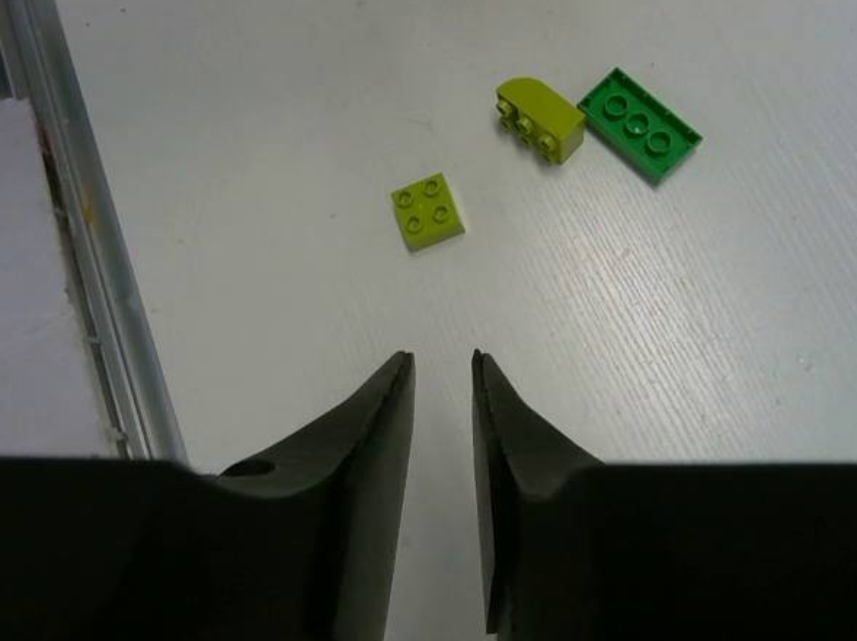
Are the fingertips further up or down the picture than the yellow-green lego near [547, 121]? down
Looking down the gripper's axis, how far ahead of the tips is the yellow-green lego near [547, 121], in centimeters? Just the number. 18.3
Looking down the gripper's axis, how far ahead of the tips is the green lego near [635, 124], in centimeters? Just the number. 19.8
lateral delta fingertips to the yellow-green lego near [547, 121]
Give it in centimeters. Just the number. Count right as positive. +4.8
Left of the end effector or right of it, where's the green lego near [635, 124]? right
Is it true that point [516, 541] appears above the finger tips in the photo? no
